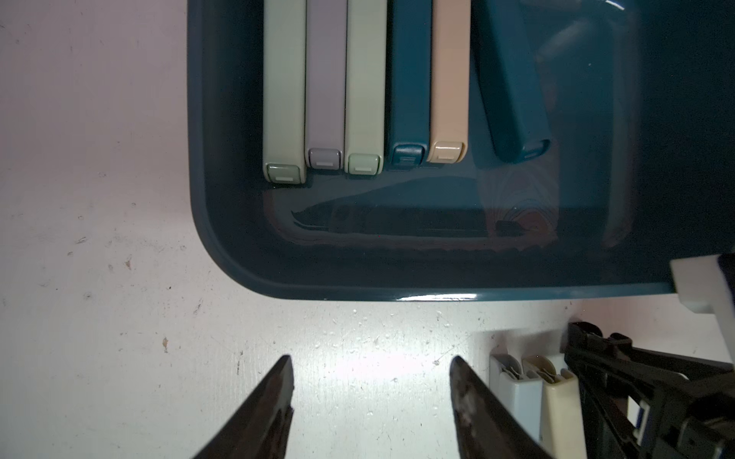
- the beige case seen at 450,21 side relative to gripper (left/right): right
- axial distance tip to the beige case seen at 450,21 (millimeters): 162
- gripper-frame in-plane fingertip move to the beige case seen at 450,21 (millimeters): 59 right, 127 up
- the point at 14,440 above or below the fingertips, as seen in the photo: below
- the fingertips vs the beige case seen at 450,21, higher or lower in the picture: lower
